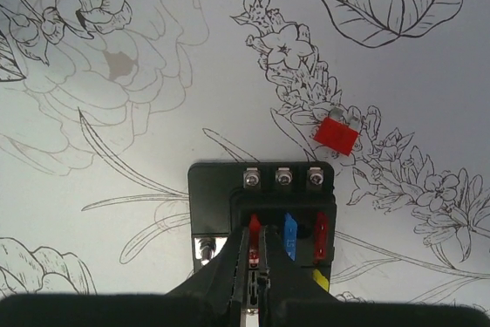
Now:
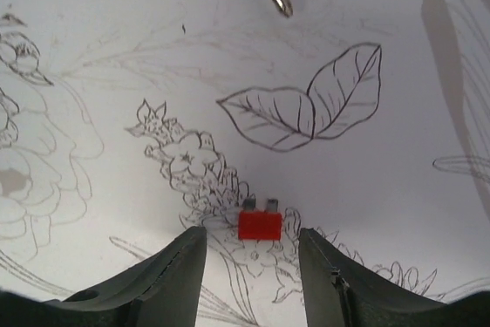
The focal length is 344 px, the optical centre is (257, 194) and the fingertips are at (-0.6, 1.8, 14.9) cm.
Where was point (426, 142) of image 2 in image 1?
out of view
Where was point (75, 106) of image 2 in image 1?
out of view
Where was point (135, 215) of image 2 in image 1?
[229, 107]
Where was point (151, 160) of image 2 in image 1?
[251, 50]
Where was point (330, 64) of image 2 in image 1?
out of view
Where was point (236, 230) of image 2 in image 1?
[321, 128]
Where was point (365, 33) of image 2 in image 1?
out of view
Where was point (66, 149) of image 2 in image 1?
[174, 35]
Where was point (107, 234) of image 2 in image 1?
[201, 124]
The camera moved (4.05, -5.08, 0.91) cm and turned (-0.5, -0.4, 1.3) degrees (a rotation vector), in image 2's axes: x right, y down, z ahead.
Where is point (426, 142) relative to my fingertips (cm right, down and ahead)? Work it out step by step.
Same point in image 1: out of view, so can't triangulate
Depth by eye ~ 14.7 cm
Right of the camera = (x - centre x) * depth / focal length = (426 - 257) * 14.7 / 344 = 7.2 cm
Down from the camera = (y - centre y) * depth / focal length = (142 - 194) * 14.7 / 344 = -2.2 cm
Offset = (right, down, depth) - fingertips = (7.2, -2.2, 14.7) - (-0.6, 1.8, 14.9) = (7.8, -4.0, -0.2) cm
Would closing now pinch that exact spot? no
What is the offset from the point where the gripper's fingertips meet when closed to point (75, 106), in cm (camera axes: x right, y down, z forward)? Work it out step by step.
Same point in image 1: out of view, so can't triangulate
Depth by eye ~ 13.1 cm
Right of the camera = (x - centre x) * depth / focal length = (75 - 257) * 13.1 / 344 = -6.9 cm
Down from the camera = (y - centre y) * depth / focal length = (106 - 194) * 13.1 / 344 = -3.4 cm
Offset = (right, down, depth) - fingertips = (-6.9, -3.4, 13.1) - (-0.6, 1.8, 14.9) = (-6.3, -5.2, -1.8) cm
Would closing now pinch that exact spot? no
